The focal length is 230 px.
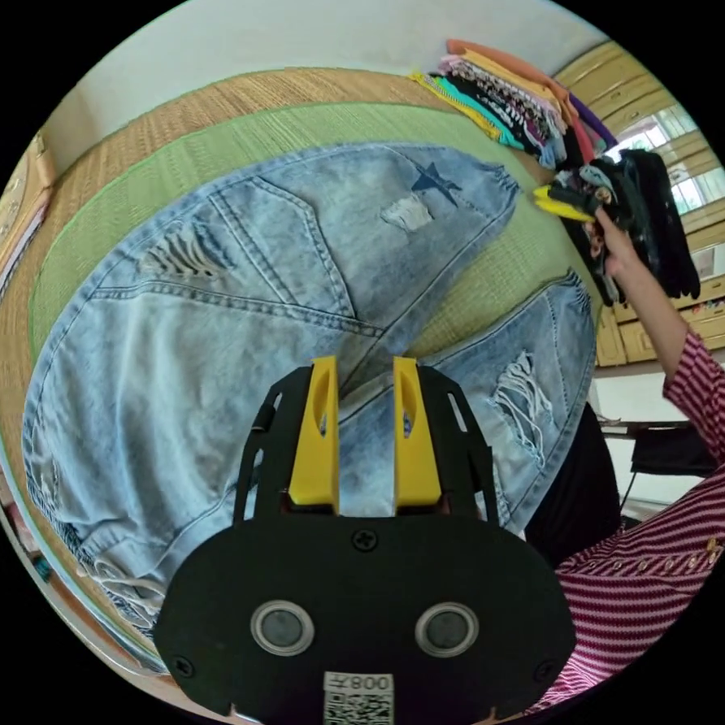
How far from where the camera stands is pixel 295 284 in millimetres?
186

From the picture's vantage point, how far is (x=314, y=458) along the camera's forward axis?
2.82 inches

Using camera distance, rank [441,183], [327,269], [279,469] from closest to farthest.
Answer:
[279,469] → [327,269] → [441,183]

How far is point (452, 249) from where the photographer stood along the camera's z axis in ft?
0.81

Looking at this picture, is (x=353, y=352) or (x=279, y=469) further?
(x=353, y=352)

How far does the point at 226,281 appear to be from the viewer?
0.17 metres

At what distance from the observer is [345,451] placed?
17.6 centimetres

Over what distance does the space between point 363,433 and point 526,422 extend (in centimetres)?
21.2

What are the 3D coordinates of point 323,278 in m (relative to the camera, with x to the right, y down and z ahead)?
(-0.034, -0.075, 0.194)

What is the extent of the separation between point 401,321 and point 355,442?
0.12 meters

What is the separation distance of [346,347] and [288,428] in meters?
0.12

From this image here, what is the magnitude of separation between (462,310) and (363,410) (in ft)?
0.51

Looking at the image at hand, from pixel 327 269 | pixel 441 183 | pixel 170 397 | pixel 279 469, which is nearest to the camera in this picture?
pixel 279 469

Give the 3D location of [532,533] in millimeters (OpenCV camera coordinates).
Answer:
(256, 256, 223)

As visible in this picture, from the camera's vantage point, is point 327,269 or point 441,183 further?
point 441,183

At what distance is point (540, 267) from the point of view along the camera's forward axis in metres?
0.31

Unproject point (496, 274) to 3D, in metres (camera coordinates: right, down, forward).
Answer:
(0.180, -0.120, 0.265)

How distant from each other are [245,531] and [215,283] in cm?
19.1

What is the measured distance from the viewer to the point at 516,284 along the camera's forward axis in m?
0.28

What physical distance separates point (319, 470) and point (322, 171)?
0.30 metres

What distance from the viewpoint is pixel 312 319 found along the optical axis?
0.609 ft

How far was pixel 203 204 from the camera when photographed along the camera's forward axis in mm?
170
